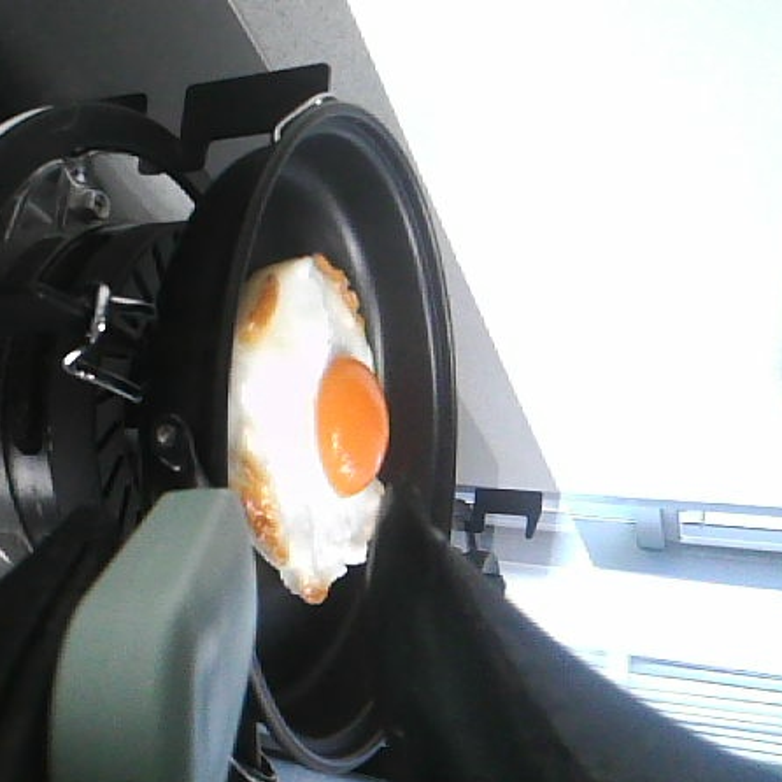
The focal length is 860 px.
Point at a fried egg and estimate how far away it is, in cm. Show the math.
Pixel: (307, 407)
Edge pixels: (308, 256), (308, 602)
Span in the image = 602 - 256 = 346 px
Physical span ~ 9.7 cm
Depth = focal length * physical span / span in the image = 860 * 9.7 / 346 = 24.1 cm
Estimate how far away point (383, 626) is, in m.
0.10
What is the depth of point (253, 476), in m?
0.21
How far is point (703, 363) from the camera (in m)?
0.77
